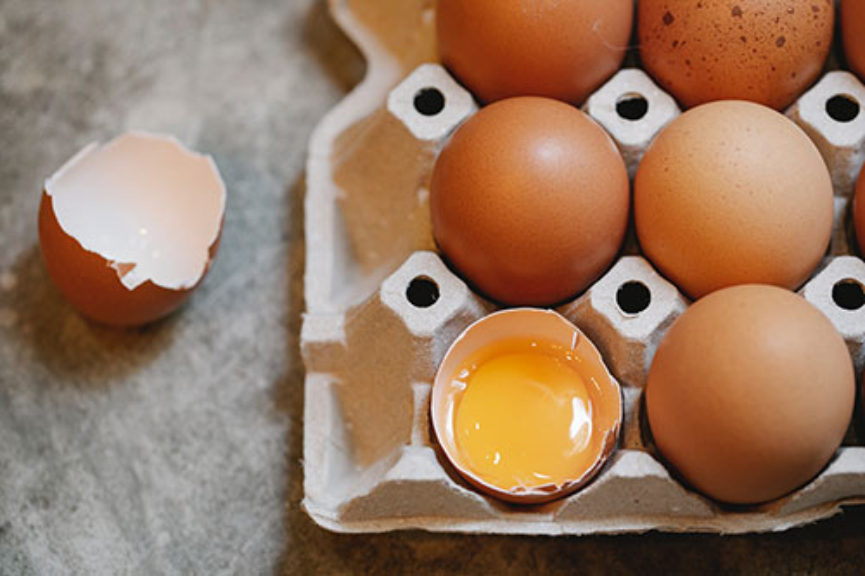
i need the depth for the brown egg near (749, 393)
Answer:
28.4 centimetres
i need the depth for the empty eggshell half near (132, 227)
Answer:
36.0 centimetres
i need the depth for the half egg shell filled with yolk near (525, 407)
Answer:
31.5 centimetres
